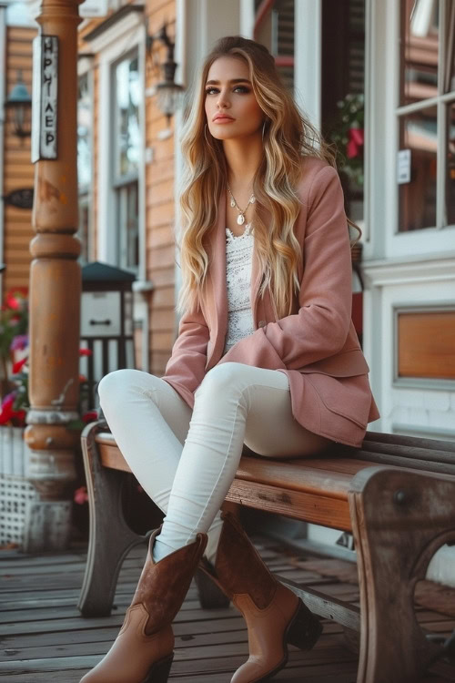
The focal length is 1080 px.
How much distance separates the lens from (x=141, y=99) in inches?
268

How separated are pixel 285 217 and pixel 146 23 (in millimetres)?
4452

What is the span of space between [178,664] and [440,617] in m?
0.91

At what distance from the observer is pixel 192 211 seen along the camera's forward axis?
9.33 ft

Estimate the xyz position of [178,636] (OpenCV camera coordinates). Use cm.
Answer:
(-13, 81, 297)

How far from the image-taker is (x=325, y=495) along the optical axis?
2121mm

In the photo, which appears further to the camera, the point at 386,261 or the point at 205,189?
the point at 386,261

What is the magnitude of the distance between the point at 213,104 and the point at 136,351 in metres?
4.25

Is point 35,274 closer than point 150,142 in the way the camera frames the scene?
Yes

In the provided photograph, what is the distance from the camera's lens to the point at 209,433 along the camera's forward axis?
7.40 feet

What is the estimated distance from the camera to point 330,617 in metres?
2.71

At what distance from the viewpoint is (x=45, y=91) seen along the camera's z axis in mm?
4277

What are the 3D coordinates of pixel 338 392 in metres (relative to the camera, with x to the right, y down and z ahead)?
(0.25, 0.12, 2.47)

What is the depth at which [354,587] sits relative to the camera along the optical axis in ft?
11.9

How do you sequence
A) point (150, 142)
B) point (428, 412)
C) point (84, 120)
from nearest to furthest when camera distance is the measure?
point (428, 412) < point (150, 142) < point (84, 120)

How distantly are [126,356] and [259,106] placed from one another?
11.1 feet

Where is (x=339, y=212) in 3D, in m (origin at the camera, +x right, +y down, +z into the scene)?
(0.27, -0.31, 2.59)

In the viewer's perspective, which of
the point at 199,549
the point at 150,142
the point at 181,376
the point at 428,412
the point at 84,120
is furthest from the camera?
the point at 84,120

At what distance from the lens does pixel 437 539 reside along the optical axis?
2004 millimetres

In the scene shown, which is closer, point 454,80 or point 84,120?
point 454,80

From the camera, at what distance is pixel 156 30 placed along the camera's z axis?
6.46 m

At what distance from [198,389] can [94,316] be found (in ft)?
11.8

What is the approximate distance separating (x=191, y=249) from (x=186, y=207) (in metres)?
0.14
